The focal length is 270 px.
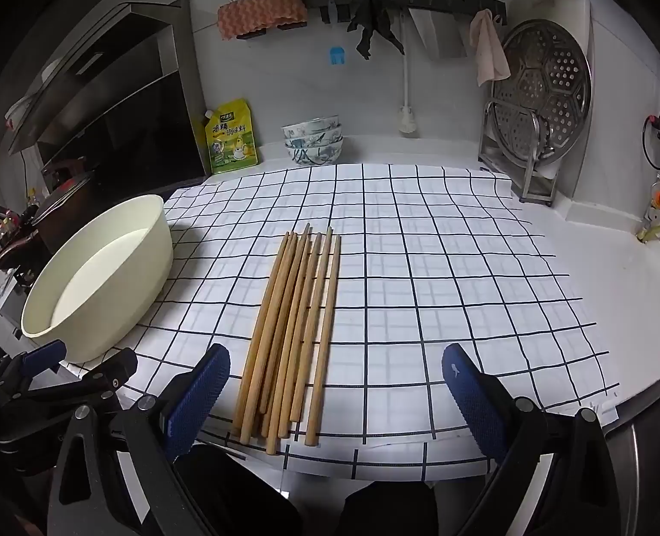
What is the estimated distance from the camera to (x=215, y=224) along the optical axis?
15.13 inches

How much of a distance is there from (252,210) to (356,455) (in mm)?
367

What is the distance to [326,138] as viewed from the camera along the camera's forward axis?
0.446 m

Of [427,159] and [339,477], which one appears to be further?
[427,159]

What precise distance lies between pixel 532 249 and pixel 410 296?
199 millimetres

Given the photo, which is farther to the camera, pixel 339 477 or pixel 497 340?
pixel 497 340

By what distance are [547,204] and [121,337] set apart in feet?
2.238

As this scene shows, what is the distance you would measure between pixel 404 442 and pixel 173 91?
0.713 m

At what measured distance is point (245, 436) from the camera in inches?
6.02

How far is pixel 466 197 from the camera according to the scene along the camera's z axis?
379 mm

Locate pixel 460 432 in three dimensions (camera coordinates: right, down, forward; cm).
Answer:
(9.0, 11.3, 14.0)

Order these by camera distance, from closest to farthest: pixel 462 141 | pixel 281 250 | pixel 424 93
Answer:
1. pixel 281 250
2. pixel 424 93
3. pixel 462 141

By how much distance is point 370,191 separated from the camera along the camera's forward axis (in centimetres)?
40.9

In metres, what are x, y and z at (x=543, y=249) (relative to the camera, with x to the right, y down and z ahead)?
(0.284, -0.028, 0.268)

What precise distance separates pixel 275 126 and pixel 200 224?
1.053 feet

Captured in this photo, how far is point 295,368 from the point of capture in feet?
0.637

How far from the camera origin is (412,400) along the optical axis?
0.166 meters

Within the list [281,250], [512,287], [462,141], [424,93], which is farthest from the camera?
[462,141]

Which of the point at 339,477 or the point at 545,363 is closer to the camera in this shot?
the point at 339,477

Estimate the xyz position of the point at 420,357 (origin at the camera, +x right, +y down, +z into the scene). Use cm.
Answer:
(7.2, 7.1, 19.3)

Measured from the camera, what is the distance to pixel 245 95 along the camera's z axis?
50.4cm

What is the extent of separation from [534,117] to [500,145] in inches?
5.55

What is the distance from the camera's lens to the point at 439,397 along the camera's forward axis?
0.164m
